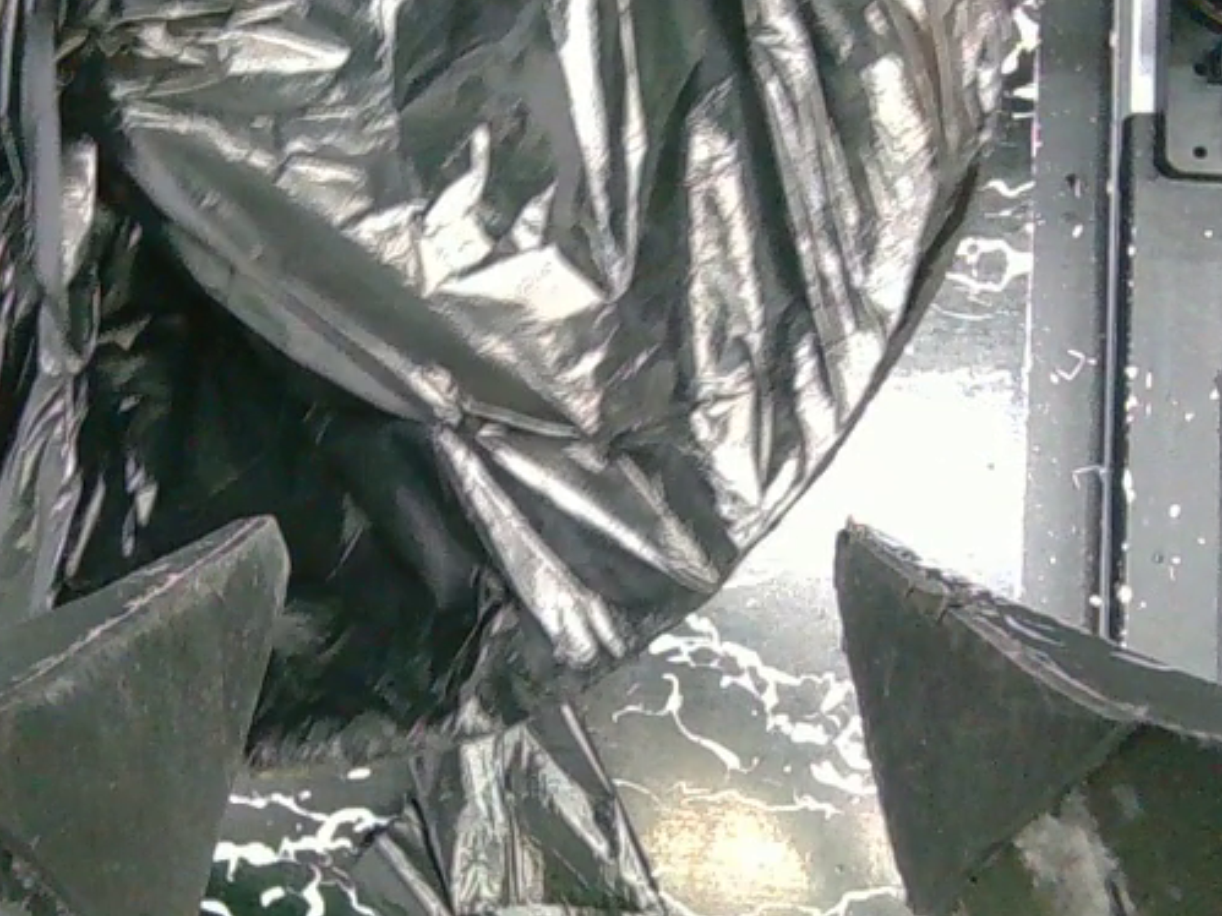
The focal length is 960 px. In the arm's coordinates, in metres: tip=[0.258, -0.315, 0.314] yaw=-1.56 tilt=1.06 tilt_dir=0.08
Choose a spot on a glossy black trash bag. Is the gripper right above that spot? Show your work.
Glossy black trash bag: pixel (459, 202)
Going straight down, the gripper lands at: (567, 551)
Error right in the image ≈ -0.023 m
Error up in the image ≈ 0.069 m
Image right, in the arm's axes = (cos(yaw), sin(yaw)) = (cos(-1.56), sin(-1.56)) = (0.011, -1.000)
Image up, in the arm's axes = (-sin(yaw), cos(yaw)) = (1.000, 0.011)
Move = error right * image right + error up * image up = -0.023 * (0.011, -1.000) + 0.069 * (1.000, 0.011) = (0.069, 0.024) m
New position = tip + move = (0.258, -0.315) + (0.069, 0.024) = (0.327, -0.291) m
Distance to move = sqrt(0.069^2 + 0.024^2) = 0.073 m
Lined up (within 0.02 m)? 0.073 >= 0.02, so no
